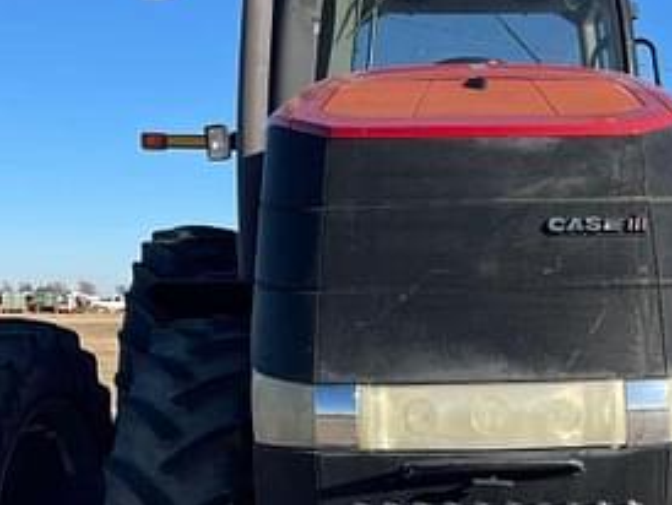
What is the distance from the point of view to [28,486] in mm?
3935

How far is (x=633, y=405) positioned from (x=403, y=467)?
517 millimetres

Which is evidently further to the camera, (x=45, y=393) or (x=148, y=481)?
(x=45, y=393)

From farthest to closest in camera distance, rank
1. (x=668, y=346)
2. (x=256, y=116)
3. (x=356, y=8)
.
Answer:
(x=356, y=8), (x=256, y=116), (x=668, y=346)

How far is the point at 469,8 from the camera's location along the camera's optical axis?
13.9 feet

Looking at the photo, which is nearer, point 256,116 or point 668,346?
point 668,346

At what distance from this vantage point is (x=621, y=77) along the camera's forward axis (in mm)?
3299

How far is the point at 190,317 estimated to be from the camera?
143 inches

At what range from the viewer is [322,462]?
8.87 ft

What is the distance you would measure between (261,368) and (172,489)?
14.6 inches

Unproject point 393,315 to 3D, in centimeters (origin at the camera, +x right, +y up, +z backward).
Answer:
(13, -14, -273)

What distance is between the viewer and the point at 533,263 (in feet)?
8.93

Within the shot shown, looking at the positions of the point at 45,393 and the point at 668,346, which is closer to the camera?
the point at 668,346

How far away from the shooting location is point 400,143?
9.26 feet

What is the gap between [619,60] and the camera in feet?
13.9

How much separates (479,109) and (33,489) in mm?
1935

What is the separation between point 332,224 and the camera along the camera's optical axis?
2.80 meters

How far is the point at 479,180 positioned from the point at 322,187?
1.15ft

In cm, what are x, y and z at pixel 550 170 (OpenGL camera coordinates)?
(47, 18, -276)

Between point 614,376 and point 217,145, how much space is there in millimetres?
2316

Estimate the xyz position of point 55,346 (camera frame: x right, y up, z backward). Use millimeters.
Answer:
(-848, -291, -3915)

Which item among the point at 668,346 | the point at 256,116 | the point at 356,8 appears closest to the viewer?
the point at 668,346

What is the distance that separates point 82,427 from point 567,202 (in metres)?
2.06
